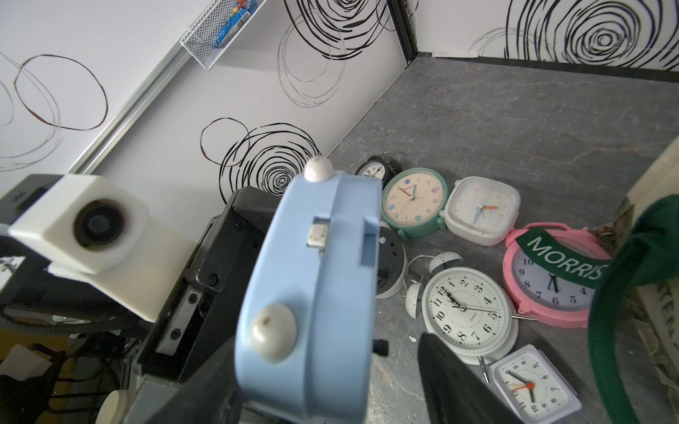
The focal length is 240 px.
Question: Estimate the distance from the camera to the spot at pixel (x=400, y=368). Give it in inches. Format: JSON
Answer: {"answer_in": 14.1}

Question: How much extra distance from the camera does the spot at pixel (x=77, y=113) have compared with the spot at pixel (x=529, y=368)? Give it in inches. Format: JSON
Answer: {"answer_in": 7.2}

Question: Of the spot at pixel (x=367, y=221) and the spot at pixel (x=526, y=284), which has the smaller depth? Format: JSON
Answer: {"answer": "spot at pixel (x=367, y=221)"}

